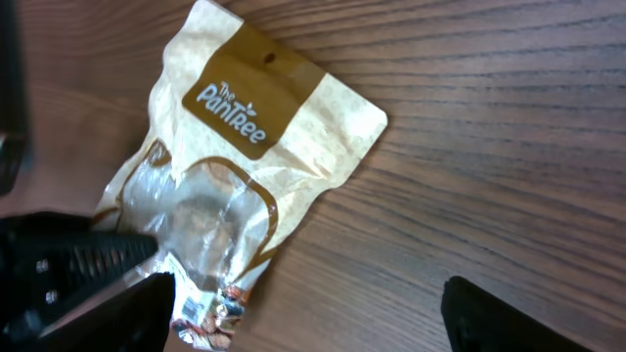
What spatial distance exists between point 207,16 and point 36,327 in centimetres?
22.8

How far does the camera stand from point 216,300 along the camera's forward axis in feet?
0.75

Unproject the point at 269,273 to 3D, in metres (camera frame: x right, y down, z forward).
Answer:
(-0.032, 0.078, 0.250)

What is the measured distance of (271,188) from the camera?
206mm

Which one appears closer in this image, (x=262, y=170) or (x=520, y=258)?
(x=520, y=258)

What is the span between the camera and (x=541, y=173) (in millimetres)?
147

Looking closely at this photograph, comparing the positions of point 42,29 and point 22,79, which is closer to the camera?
point 42,29

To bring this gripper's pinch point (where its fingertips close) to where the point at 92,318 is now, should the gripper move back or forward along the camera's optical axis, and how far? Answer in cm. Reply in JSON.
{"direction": "back", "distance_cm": 2.9}

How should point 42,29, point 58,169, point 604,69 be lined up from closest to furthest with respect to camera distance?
point 604,69, point 42,29, point 58,169

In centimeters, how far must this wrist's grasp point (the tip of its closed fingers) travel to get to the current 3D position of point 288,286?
15.7

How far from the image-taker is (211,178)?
21.6 centimetres

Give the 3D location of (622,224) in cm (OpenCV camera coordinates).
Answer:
(13.4, 2.1, 13.5)

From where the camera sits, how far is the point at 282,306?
9.79 inches

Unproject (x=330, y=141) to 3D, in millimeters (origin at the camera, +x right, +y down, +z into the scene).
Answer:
(12, -20, 191)

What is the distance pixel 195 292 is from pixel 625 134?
259 mm

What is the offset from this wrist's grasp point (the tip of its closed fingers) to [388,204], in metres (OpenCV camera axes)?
(0.047, -0.017, 0.094)

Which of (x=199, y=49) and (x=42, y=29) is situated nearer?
(x=199, y=49)

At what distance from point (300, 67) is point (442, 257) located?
5.50 inches

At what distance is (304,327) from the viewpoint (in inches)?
9.44

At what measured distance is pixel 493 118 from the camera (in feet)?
0.51

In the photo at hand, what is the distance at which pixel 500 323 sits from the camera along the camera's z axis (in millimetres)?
66

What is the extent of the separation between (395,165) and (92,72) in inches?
13.46

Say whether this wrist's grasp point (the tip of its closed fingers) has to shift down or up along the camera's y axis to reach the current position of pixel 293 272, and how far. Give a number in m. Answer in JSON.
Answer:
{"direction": "down", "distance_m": 0.038}

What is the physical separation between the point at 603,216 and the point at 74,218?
0.33 meters

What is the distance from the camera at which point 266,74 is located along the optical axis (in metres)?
0.20

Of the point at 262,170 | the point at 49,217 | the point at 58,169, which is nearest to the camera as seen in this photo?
the point at 262,170

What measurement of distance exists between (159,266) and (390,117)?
0.649ft
